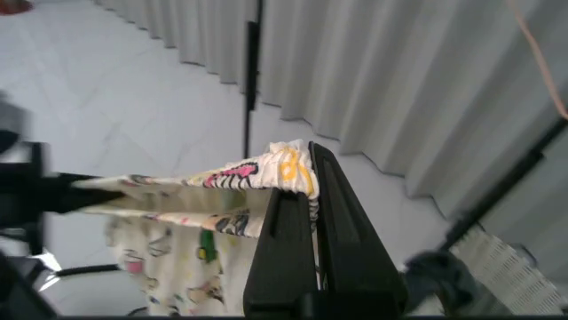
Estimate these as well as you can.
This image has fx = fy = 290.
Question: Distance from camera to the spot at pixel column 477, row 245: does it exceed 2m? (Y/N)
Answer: N

